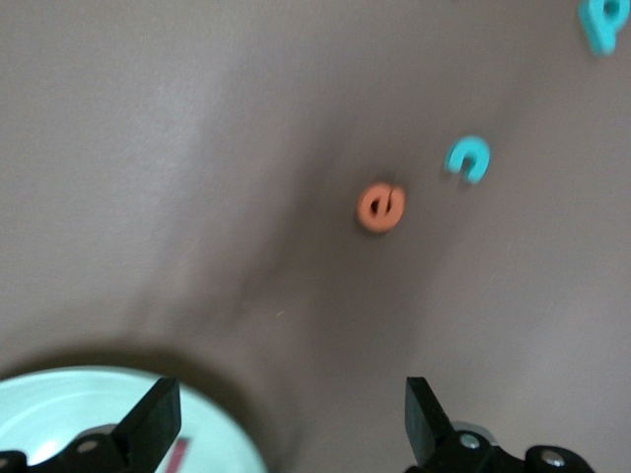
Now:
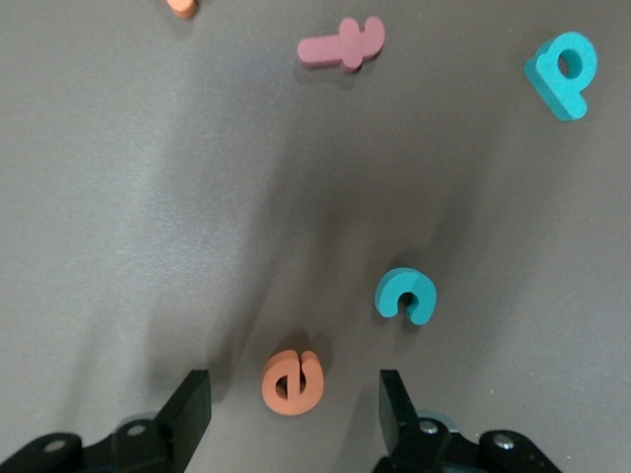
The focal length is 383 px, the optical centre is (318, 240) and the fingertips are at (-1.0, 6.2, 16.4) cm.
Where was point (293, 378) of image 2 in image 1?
[383, 202]
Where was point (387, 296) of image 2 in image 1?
[456, 155]
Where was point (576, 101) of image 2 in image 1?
[609, 37]
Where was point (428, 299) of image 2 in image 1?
[483, 162]
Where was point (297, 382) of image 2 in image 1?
[385, 206]
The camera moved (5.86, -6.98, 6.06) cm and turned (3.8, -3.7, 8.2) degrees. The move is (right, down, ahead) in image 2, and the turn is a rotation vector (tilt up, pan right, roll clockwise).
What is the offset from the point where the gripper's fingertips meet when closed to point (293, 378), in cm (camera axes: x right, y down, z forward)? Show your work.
Match in image 1: (383, 202)
Lens distortion: small
Without the rotation = (383, 202) rotated by (-3.8, 3.7, -8.2) degrees = (404, 216)
Disparity in y = 216 - 378 = -162 px
Pixels from centre = 216 - 240 = -24 px
Depth = (focal length * move down - pixels from centre * move ahead) / disparity = (383 * (-6.98) - (-24) * 6.06) / (-162) = (-2673.34 - (-145.44)) / (-162) = -2527.9 / (-162) = 15.6 cm
Right of the camera = (x - centre x) * depth / focal length = (293 - 318) * 15.6 / 383 = -1.0 cm
Down from the camera = (y - centre y) * depth / focal length = (378 - 240) * 15.6 / 383 = 5.6 cm
From the fingertips = (right, down, depth) - fingertips = (-1.0, 5.6, 15.6) - (-1.0, 6.2, 16.4) = (0.0, -0.6, -0.8) cm
Between the fingers? yes
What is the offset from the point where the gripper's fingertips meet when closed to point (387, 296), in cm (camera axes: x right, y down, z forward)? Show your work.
Match in image 1: (456, 155)
Lens distortion: small
Without the rotation = (456, 155) rotated by (-3.8, 3.7, -8.2) degrees = (470, 159)
Disparity in y = 159 - 296 = -137 px
Pixels from centre = 159 - 240 = -81 px
Depth = (focal length * move down - pixels from centre * move ahead) / disparity = (383 * (-6.98) - (-81) * 6.06) / (-137) = (-2673.34 - (-490.86)) / (-137) = -2182.48 / (-137) = 15.9 cm
Right of the camera = (x - centre x) * depth / focal length = (387 - 318) * 15.9 / 383 = 2.9 cm
Down from the camera = (y - centre y) * depth / focal length = (296 - 240) * 15.9 / 383 = 2.3 cm
From the fingertips = (right, down, depth) - fingertips = (2.9, 2.3, 15.9) - (-1.0, 6.2, 16.4) = (3.9, -3.9, -0.5) cm
Between the fingers? no
